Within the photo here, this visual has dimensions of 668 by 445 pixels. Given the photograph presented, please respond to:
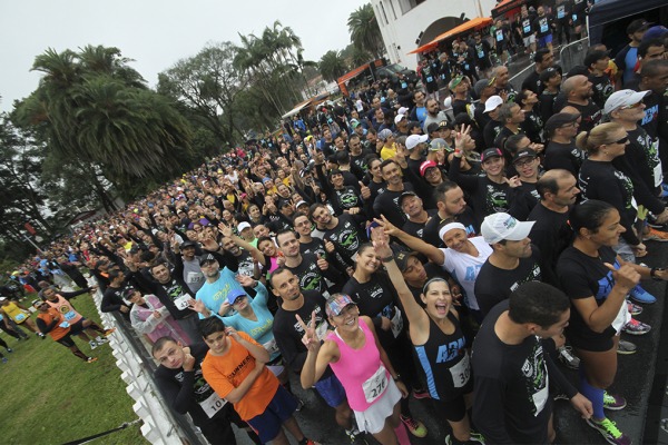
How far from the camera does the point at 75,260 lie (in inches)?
659

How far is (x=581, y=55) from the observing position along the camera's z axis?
8.70m

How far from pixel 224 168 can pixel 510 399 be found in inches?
797

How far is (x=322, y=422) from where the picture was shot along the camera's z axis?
13.2 ft

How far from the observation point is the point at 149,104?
34000 mm

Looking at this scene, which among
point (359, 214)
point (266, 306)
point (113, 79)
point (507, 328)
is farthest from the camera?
point (113, 79)

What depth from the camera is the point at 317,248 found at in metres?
4.39

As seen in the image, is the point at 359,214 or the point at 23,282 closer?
the point at 359,214

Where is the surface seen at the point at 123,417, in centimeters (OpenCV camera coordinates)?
(-363, 336, 569)

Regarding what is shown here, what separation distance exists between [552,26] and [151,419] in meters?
17.6

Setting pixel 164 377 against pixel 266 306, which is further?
pixel 266 306

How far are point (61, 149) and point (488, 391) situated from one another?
4119cm

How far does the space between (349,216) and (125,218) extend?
20393mm

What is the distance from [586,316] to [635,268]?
435 mm

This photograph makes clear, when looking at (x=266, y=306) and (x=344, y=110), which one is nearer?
(x=266, y=306)

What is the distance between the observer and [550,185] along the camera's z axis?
9.11ft

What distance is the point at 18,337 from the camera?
12750mm

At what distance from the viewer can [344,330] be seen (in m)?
2.61

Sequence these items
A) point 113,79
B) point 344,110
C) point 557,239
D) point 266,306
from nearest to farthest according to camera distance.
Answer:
1. point 557,239
2. point 266,306
3. point 344,110
4. point 113,79

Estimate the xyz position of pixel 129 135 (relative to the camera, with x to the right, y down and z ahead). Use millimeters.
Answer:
(-19452, -8321, 31484)

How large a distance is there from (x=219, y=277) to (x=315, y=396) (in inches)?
82.2

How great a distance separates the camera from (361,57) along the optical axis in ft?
191

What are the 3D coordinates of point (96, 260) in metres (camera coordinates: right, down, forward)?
(-6.41, 1.04, 8.92)
